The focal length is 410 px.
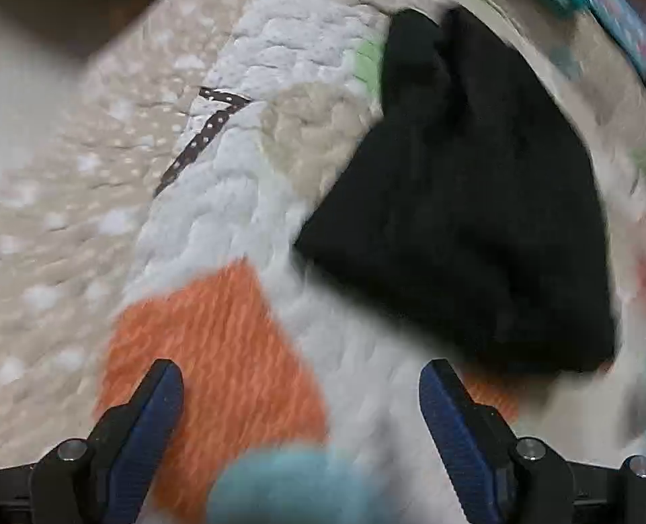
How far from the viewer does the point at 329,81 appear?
0.201m

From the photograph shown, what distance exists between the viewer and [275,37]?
198 mm

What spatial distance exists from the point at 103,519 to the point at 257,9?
243mm

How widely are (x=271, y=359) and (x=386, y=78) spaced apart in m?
0.156

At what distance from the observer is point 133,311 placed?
0.428ft

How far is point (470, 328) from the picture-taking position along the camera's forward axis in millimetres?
156

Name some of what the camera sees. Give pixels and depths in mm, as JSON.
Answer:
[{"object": "pants", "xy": [472, 206], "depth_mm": 139}]

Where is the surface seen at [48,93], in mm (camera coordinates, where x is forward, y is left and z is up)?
(448, 380, 236)

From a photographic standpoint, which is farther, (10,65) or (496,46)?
(10,65)

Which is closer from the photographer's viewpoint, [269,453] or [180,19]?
[269,453]

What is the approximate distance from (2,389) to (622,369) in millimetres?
450

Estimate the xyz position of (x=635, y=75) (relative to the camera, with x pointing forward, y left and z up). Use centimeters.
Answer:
(47.3, -50.9, 29.4)

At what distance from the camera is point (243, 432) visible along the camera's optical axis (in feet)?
0.432

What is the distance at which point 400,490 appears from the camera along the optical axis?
0.153 m

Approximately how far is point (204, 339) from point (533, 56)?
1.516 feet

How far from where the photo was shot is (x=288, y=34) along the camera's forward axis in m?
0.203

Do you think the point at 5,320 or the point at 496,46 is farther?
the point at 496,46

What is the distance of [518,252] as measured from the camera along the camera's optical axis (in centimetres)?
14.4
